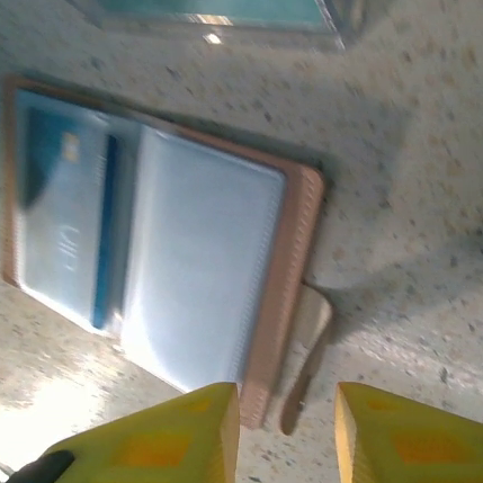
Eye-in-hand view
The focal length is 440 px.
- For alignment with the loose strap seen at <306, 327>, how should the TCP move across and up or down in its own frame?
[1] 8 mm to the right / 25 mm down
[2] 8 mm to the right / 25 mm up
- 1
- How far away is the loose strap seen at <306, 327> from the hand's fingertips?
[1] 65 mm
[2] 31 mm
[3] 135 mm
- 1
